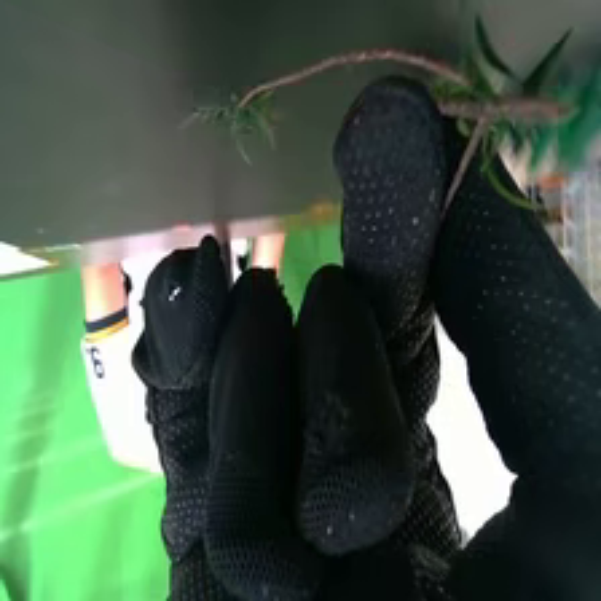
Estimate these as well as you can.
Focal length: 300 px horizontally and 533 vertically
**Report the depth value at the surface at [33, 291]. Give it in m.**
roughly 1.090 m

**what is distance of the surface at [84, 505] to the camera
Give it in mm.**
roughly 1133 mm

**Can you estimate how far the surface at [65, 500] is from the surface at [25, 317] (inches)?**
roughly 15.8 in

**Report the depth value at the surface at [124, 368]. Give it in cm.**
roughly 69.1 cm

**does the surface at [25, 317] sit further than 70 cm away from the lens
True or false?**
true

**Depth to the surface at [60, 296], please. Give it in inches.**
roughly 44.1 in

